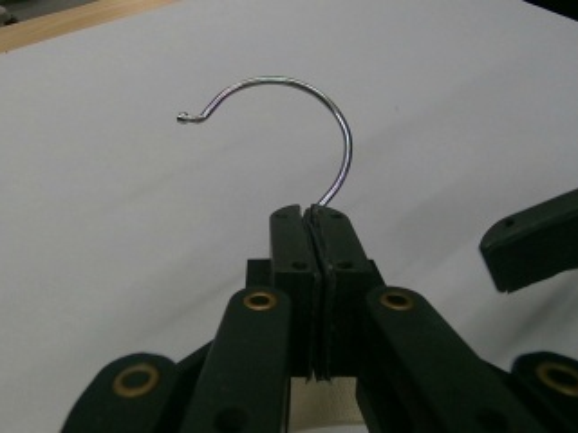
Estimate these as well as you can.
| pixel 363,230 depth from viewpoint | 0.193 meters |
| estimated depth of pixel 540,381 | 0.059 meters |
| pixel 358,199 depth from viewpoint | 0.205 meters |
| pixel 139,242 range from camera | 0.182 meters |
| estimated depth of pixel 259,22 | 0.318 meters |
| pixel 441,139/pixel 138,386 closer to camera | pixel 138,386 |
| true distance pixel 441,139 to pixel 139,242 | 0.179 meters |
